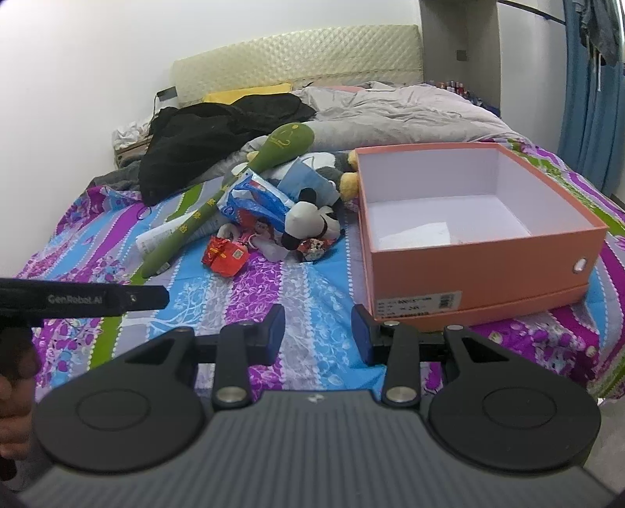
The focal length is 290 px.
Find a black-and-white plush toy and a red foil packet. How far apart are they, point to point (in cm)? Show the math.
Black-and-white plush toy: pixel (308, 218), depth: about 44.0 cm
Red foil packet: pixel (225, 254), depth: about 45.9 cm
Offset in the image plane: about 14.7 cm
Depth offset = 45.9 - 44.0 = 1.9 cm
Distance = sqrt(offset in the image plane^2 + depth offset^2) = sqrt(14.7^2 + 1.9^2) = 14.8 cm
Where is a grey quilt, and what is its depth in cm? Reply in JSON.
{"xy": [410, 109], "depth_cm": 100.8}
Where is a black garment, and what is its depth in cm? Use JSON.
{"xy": [211, 141], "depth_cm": 73.4}
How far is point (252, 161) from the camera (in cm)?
55.7
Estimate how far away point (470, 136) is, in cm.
78.7
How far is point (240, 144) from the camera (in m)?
0.782
